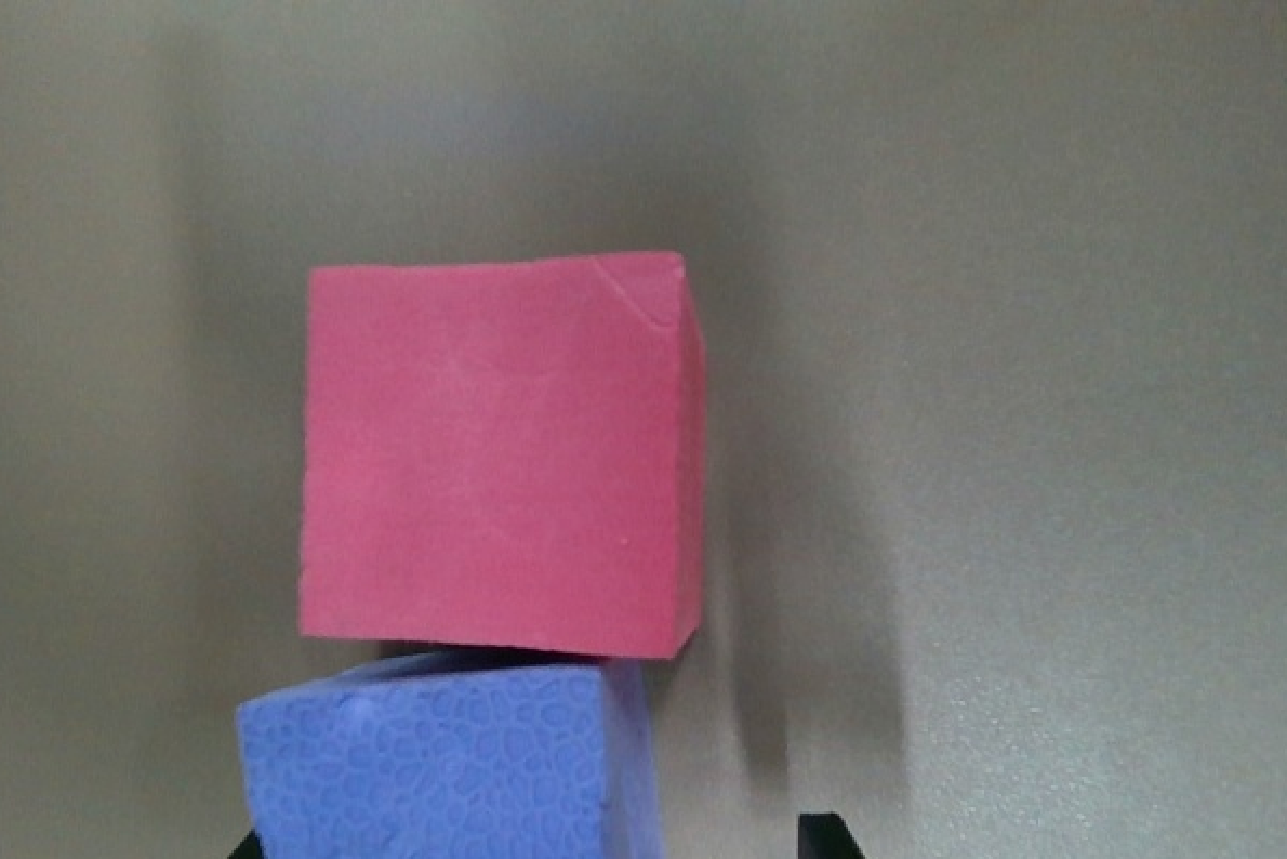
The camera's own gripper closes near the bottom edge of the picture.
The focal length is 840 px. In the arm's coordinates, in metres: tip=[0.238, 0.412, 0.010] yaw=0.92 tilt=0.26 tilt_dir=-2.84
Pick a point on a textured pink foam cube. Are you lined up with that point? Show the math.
Textured pink foam cube: at (505, 412)
Spot straight below the gripper: (553, 827)
Gap right in the image ≈ 0.004 m
Gap up in the image ≈ 0.075 m
Image right, in the arm's axes = (cos(yaw), sin(yaw)) = (cos(0.92), sin(0.92)) = (0.606, 0.796)
Image up, in the arm's axes = (-sin(yaw), cos(yaw)) = (-0.796, 0.606)
Move = gap right · image right + gap up · image up = 0.004 · (0.606, 0.796) + 0.075 · (-0.796, 0.606) = (-0.057, 0.049) m
Goal = tip + move = (0.238, 0.412) + (-0.057, 0.049) = (0.181, 0.461) m
Distance to move = √((-0.057)² + 0.049²) = 0.075 m
Lined up (within 0.02 m)? 0.075 ≥ 0.02, so no
